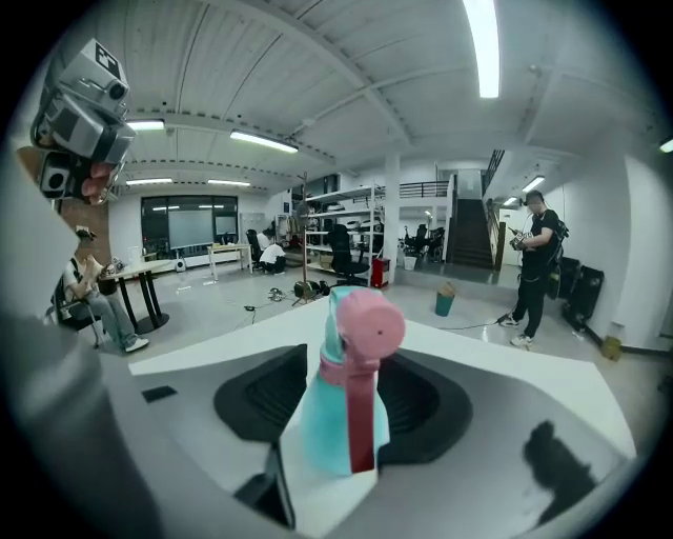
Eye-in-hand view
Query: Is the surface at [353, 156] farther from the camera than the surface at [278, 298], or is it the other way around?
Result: the surface at [353, 156]
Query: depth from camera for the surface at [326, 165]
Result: roughly 3.98 meters
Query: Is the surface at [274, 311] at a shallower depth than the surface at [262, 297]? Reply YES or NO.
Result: YES
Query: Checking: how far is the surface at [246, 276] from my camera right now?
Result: roughly 3.79 meters
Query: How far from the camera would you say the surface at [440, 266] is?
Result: roughly 3.63 meters
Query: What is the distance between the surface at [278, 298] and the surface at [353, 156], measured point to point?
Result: roughly 3.75 meters
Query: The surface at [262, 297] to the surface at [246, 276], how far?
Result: roughly 1.73 meters
